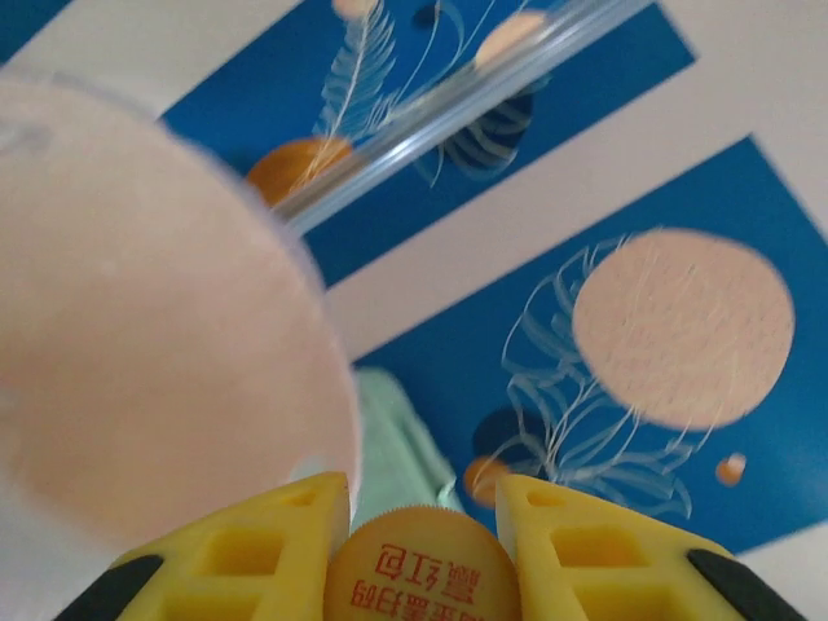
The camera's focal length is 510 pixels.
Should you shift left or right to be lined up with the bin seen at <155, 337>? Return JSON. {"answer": "left"}
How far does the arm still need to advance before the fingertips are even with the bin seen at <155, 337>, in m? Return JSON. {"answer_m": 0.267}
